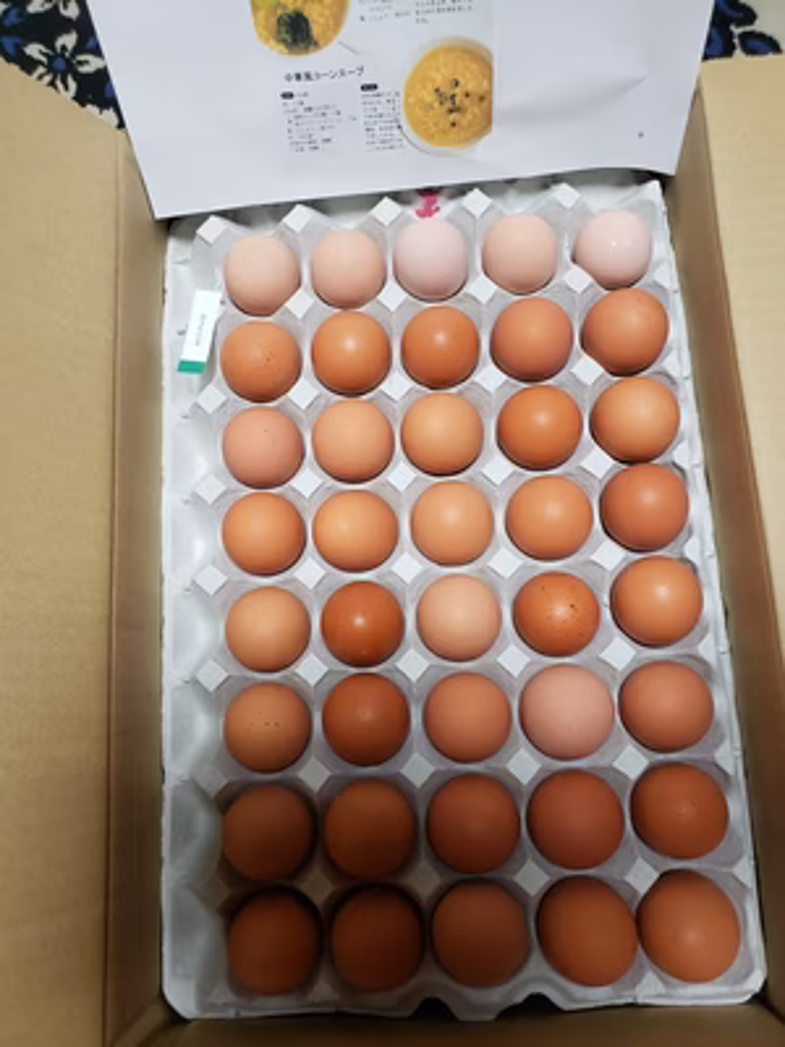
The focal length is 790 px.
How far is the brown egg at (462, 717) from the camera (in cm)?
39.6
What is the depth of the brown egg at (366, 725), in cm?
39.6
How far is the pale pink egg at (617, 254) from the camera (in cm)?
43.7
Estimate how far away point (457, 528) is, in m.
0.393
